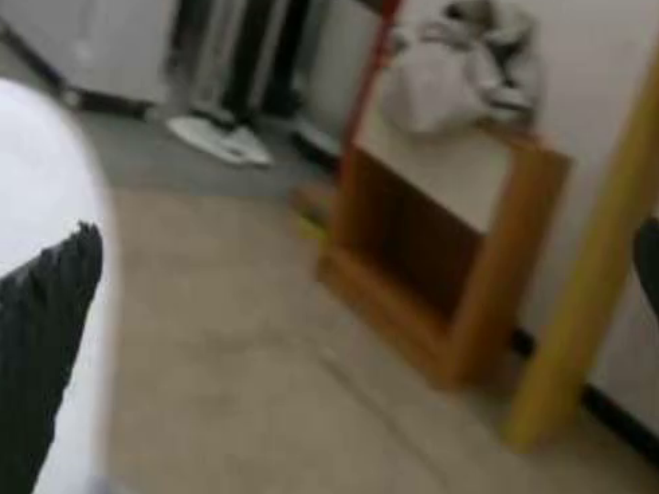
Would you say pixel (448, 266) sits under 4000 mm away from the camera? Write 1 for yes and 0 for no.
1
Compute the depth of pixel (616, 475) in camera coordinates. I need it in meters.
Looks like 1.487 m.
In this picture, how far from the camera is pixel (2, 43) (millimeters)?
The depth is 2105 mm.
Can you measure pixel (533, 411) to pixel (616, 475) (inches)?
~11.3 in
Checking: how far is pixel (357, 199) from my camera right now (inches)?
It's about 65.2 in away.
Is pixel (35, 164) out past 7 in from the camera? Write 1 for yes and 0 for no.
1
